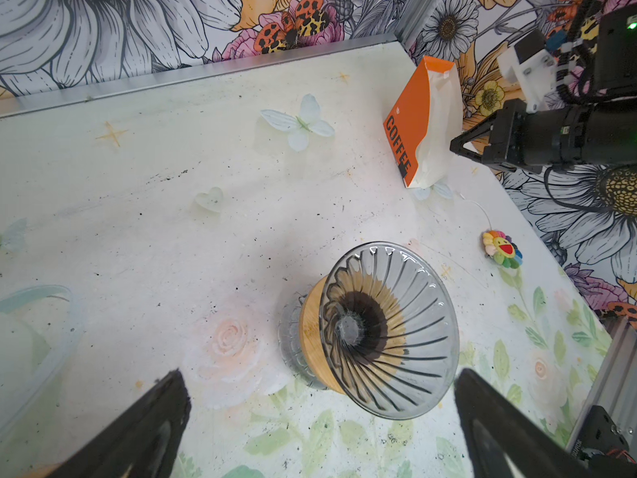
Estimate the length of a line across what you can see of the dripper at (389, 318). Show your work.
Physical span ~ 11.1 cm
Opposite edges: (342, 394), (425, 262)
Span in the image = sqrt((425 - 342)**2 + (394 - 262)**2) = 156 px
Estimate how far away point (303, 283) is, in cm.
35.2
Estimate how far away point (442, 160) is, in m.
0.439
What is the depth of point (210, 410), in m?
0.275
